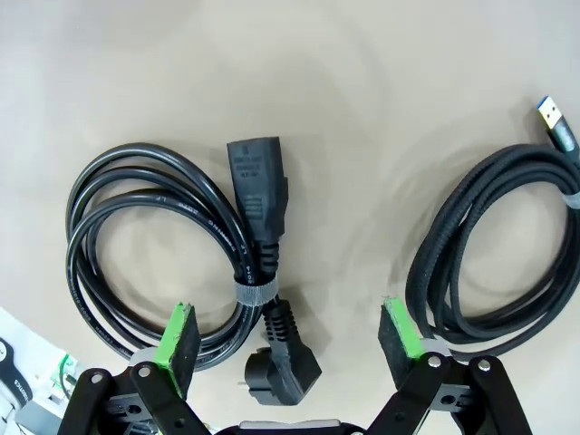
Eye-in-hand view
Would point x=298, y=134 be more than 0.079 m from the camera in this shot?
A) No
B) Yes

B

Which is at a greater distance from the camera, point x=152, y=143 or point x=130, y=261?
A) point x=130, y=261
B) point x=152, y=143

A

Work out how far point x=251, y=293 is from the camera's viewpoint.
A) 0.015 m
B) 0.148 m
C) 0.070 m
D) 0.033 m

B

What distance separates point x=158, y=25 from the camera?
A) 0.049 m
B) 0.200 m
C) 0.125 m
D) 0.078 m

C

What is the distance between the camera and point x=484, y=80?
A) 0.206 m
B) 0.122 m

B

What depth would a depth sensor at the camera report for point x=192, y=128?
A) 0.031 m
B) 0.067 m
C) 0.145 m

C

